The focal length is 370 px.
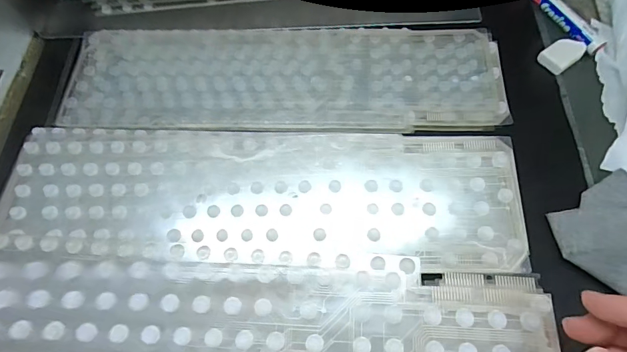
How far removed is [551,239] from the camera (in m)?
0.29

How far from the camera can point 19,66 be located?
410 mm

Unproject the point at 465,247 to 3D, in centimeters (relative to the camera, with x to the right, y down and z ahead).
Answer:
(10.9, 5.2, 26.9)

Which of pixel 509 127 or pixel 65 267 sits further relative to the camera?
pixel 509 127

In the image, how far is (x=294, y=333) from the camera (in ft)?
0.75

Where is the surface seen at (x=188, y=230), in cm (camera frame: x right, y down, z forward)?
(-9.6, 4.2, 28.7)

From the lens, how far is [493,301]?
0.755 feet

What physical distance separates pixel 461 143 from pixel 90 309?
286 millimetres

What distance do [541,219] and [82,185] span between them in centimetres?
37.7

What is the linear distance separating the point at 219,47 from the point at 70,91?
0.503 ft

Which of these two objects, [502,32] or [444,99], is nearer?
[444,99]

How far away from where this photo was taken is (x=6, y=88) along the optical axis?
1.306 feet

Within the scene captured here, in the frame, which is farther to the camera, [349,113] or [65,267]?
[349,113]

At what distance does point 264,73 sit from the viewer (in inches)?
14.41

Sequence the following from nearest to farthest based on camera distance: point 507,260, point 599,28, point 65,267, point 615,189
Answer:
point 65,267 → point 507,260 → point 615,189 → point 599,28

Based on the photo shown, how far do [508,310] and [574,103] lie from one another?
0.22 meters

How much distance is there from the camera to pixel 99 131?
337 millimetres

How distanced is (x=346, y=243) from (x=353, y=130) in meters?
0.10

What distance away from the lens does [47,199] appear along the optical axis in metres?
0.31

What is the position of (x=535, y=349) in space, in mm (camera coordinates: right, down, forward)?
(130, 101, 218)

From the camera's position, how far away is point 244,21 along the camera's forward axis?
1.426ft

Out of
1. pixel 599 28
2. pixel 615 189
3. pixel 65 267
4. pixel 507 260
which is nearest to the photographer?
pixel 65 267

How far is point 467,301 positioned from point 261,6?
37.0cm
